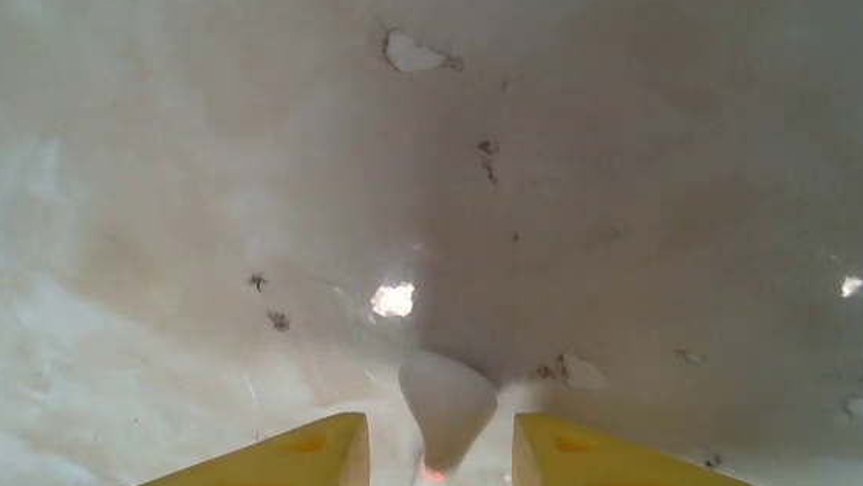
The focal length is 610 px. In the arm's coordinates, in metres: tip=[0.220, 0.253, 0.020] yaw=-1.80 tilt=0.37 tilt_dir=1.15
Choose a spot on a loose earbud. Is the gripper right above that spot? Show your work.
Loose earbud: at (447, 401)
Going straight down, the gripper lands at: (454, 418)
Error right in the image ≈ -0.002 m
Error up in the image ≈ 0.003 m
Image right, in the arm's axes = (cos(yaw), sin(yaw)) = (cos(-1.80), sin(-1.80)) = (-0.227, -0.974)
Image up, in the arm's axes = (-sin(yaw), cos(yaw)) = (0.974, -0.227)
Move = error right · image right + error up · image up = -0.002 · (-0.227, -0.974) + 0.003 · (0.974, -0.227) = (0.003, 0.001) m
Goal = tip + move = (0.220, 0.253) + (0.003, 0.001) = (0.223, 0.254) m
Length of the move = √(0.003² + 0.001²) = 0.003 m
Lined up (within 0.02 m)? 0.003 < 0.02, so yes
